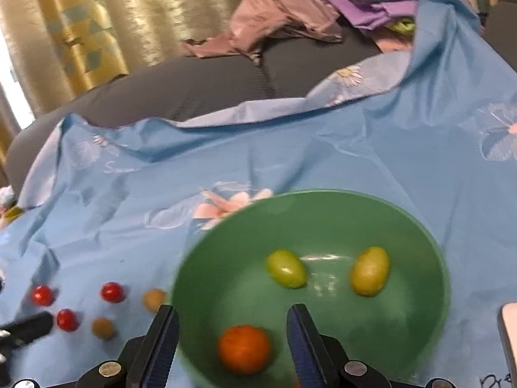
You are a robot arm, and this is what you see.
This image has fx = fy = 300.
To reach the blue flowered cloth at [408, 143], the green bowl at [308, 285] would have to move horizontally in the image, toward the right.
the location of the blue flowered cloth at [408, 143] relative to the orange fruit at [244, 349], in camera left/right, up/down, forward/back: 11.6 in to the right, 9.6 in up and 9.0 in forward
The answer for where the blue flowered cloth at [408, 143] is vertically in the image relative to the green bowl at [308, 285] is up.
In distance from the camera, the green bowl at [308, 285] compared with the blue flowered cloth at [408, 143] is closer.
